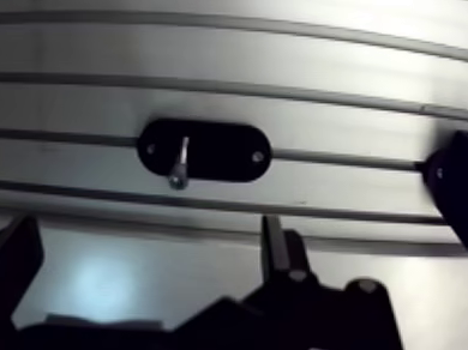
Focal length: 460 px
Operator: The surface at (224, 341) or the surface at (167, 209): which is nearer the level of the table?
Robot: surface at (167, 209)
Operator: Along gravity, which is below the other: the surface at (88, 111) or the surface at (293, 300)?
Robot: surface at (88, 111)
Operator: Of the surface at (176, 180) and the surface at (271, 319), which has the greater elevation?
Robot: surface at (271, 319)
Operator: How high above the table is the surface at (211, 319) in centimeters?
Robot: 25.9
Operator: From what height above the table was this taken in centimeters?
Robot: 34.0
